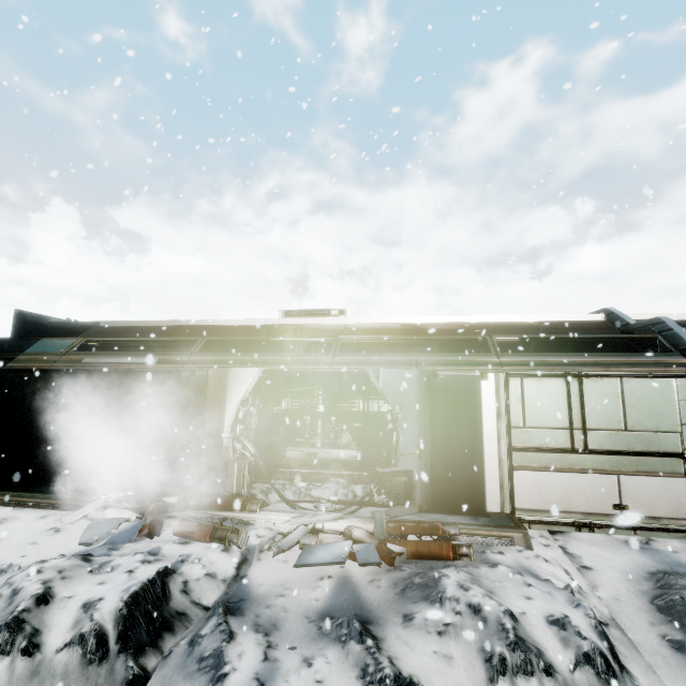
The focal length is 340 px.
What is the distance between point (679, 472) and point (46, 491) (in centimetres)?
1256

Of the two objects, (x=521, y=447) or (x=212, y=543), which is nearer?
(x=212, y=543)

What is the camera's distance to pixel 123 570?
4.29m

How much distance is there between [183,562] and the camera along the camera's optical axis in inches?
188

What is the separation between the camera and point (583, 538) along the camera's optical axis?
19.7 ft

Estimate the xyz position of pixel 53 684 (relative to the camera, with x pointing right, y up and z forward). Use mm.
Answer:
(-2645, -3114, 3129)

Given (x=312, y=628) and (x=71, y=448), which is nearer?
(x=312, y=628)

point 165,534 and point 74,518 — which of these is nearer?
point 165,534

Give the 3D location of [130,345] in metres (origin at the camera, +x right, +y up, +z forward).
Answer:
(-8.64, -0.11, 13.92)

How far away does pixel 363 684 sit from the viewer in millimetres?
2982

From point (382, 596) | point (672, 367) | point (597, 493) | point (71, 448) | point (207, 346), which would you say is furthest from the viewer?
point (207, 346)

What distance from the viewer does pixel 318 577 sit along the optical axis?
4898mm

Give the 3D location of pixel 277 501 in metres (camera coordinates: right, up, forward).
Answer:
(-1.36, -3.25, 7.06)

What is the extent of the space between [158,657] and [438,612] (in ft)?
9.82

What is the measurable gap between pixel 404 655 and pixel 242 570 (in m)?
2.82

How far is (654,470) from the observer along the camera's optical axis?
20.3 feet

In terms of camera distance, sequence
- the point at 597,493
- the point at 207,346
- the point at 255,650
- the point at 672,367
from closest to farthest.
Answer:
1. the point at 255,650
2. the point at 597,493
3. the point at 672,367
4. the point at 207,346

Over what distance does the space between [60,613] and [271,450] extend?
1025cm

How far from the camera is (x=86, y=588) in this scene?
3881 millimetres

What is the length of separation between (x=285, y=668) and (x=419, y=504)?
3919 millimetres

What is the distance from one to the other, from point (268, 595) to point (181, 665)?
1274mm

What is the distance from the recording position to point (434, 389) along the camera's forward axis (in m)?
7.08

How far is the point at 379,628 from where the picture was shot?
3.66 metres
